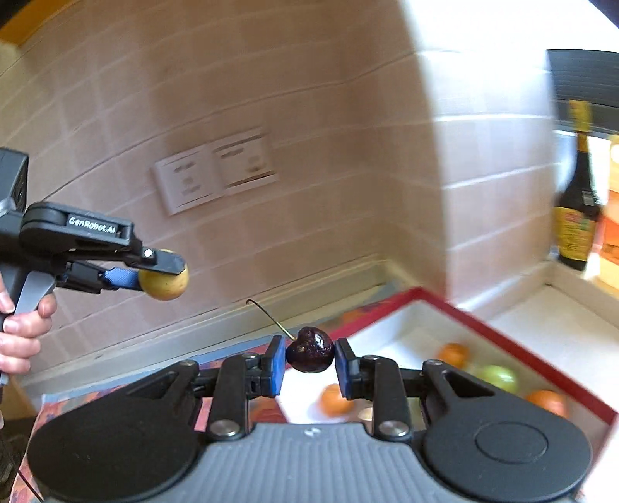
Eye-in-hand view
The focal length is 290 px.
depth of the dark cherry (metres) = 0.13
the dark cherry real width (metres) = 0.02
